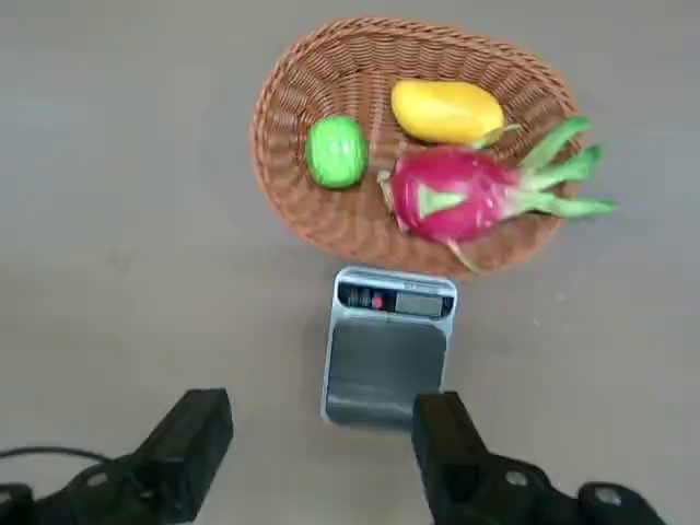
Operator: Depth reading at the red button at (x=378, y=301) (centimetres)? No need to be exact. Write numbers in words.
Robot: fifty-one centimetres
Operator: Along the optical axis, what's the offset from pixel (x=547, y=148) to pixel (x=113, y=236) (centimetres)? No need to be exact. Write numbers in words.
Robot: twelve centimetres
Operator: Estimate the distance from the camera to pixel (x=357, y=116). Measure in centimetres. No need to be exact. Write numbers in words.
Robot: forty-eight centimetres
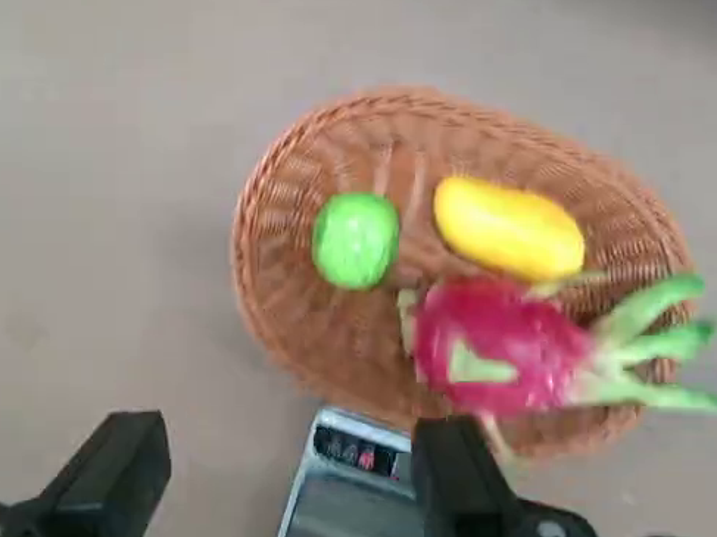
Operator: Depth reading at pixel (x=695, y=406) (centimetres)? No need to be exact. Write numbers in words.
Robot: forty-one centimetres
Operator: Estimate the distance from the camera to the yellow-orange fruit at (x=508, y=227). Measure in centimetres. No need to be exact. Write numbers in words.
Robot: forty-two centimetres
